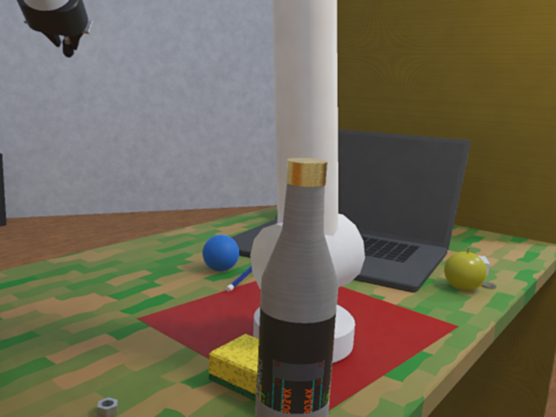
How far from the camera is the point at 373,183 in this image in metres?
1.09

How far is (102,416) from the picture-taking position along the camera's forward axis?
0.47 metres

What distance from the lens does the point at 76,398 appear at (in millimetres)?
490

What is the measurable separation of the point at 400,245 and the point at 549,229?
1.137 ft

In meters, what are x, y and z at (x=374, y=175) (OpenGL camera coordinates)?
(0.195, 0.067, -1.098)

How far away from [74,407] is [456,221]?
0.96m

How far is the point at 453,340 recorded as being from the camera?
0.65 m

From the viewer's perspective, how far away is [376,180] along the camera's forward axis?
1.09 m

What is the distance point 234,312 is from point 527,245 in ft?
2.23

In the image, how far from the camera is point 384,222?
105.7 cm

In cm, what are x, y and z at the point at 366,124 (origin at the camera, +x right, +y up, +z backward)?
(21.3, 20.3, -132.3)

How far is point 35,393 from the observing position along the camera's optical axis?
49.5 centimetres

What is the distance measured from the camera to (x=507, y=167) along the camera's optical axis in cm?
114.3

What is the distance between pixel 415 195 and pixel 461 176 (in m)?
0.09

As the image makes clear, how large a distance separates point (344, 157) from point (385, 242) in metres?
0.22

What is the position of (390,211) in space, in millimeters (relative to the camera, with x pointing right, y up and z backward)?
(218, -6, -1060)

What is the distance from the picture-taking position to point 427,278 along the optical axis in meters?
0.86
